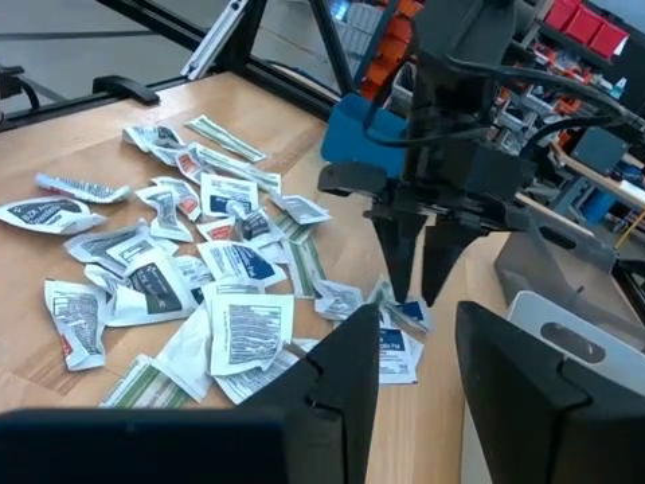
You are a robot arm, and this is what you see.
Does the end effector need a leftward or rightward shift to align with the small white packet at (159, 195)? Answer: Left.
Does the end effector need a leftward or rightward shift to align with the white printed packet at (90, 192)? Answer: Left.
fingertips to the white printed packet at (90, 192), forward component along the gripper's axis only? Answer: 21.2 centimeters.
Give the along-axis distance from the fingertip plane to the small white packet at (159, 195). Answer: 24.1 centimeters.
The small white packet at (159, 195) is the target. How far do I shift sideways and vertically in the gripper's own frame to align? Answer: 18.4 centimeters to the left and 2.9 centimeters down.
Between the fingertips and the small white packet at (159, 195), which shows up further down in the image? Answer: The fingertips.
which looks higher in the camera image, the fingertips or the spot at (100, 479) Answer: The fingertips.
